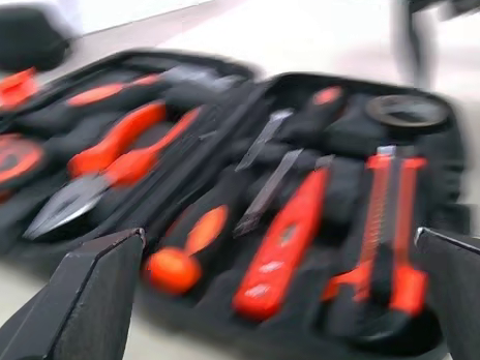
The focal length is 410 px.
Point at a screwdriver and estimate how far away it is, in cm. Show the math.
Location: (295, 226)
Edge pixels: (269, 226), (307, 246)
Size in pixels = √((307 - 269)² + (246 - 226)²) = 43 px
True size ≈ 2.1 cm
Distance from the camera = focal length × true size / size in pixels = 410 × 2.1 / 43 = 20.0 cm
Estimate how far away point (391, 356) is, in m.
0.146
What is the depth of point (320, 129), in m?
0.266
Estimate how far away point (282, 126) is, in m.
0.280
